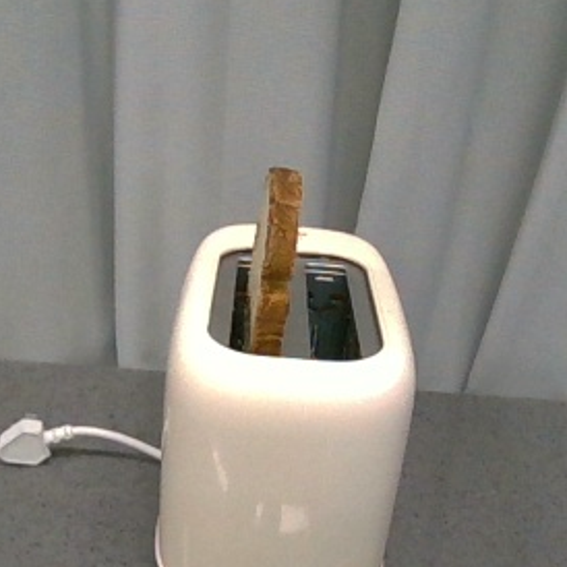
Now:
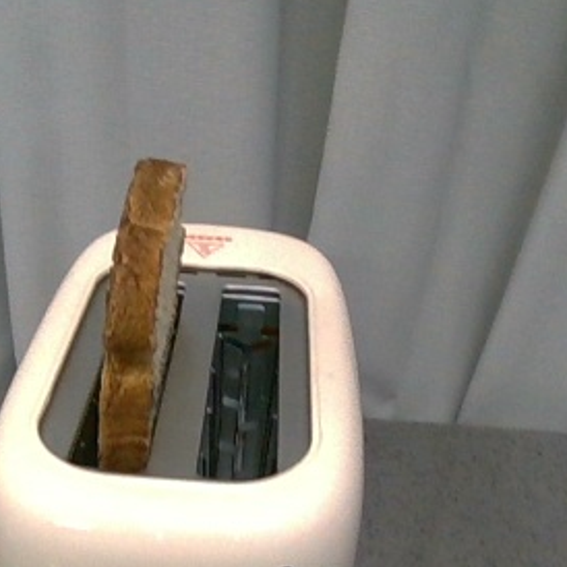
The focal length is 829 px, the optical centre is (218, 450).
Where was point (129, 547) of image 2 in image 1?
[274, 399]
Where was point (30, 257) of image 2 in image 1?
[136, 257]
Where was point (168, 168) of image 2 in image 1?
[291, 172]
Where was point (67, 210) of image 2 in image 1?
[168, 220]
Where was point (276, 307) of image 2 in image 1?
[343, 278]
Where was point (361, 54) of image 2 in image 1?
[393, 105]
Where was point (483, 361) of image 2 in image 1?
[484, 338]
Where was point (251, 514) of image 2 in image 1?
[350, 378]
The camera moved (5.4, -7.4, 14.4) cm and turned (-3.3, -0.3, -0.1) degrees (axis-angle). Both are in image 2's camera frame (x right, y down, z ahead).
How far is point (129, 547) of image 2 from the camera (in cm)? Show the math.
Same point in image 1: (274, 399)
Lens distortion: small
Without the rotation = (274, 399) rotated by (3.3, 0.3, 0.1) degrees = (279, 351)
Parallax in y = 351 − 547 = -196 px
Pixels from centre = 351 − 450 = -99 px
Depth = (focal length × move down − pixels from centre × move ahead) / parallax = (829 × (-7.4) − (-99) × 14.4) / (-196) = (-6134.6 − (-1425.6)) / (-196) = -4709 / (-196) = 24.0 cm
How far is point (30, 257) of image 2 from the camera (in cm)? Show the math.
Same point in image 1: (136, 257)
Lens distortion: small
Without the rotation = (136, 257) rotated by (3.3, 0.3, 0.1) degrees = (140, 206)
Parallax in x = 140 − 30 = 110 px
Pixels from centre = 140 − 218 = -78 px
Depth = (focal length × move right − pixels from centre × move ahead) / parallax = (829 × 5.4 − (-78) × 14.4) / 110 = (4476.6 − (-1123.2)) / 110 = 5599.8 / 110 = 50.9 cm
